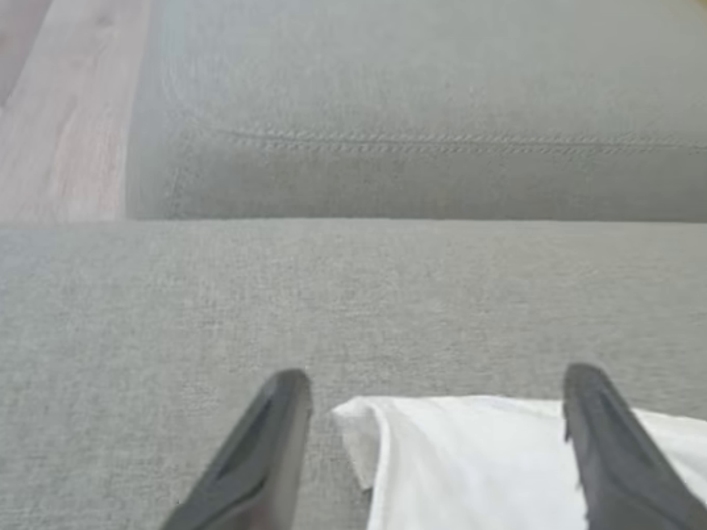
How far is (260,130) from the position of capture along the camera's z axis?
418 millimetres

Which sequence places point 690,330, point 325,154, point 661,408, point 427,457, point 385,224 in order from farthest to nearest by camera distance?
point 325,154, point 385,224, point 690,330, point 661,408, point 427,457

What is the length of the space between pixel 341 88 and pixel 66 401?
0.948 ft

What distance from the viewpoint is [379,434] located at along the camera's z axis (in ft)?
0.577

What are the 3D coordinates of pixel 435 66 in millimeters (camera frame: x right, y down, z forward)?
(57, -137, 455)

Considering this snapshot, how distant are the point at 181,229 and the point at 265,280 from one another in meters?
0.054

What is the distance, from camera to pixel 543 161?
1.437 feet

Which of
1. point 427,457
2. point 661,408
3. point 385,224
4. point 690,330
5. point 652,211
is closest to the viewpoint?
point 427,457

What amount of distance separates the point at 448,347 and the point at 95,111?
98.0 cm

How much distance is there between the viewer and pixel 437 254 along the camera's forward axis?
0.911 ft

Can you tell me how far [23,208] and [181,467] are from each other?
79.6cm

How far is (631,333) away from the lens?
0.777 ft

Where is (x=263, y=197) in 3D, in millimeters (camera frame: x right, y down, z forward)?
(-55, -41, 418)

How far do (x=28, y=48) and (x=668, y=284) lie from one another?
122.3 cm

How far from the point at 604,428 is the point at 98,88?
1.163 m

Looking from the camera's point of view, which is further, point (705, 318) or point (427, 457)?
point (705, 318)

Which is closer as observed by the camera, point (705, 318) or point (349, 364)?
point (349, 364)

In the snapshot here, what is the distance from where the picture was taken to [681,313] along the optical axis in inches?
9.76

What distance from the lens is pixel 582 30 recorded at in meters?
0.508

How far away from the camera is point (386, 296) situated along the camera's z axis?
251mm

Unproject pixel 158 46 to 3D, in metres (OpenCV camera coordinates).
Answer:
(-0.138, -0.156, 0.499)

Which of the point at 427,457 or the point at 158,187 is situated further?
the point at 158,187

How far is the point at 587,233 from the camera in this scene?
301 millimetres
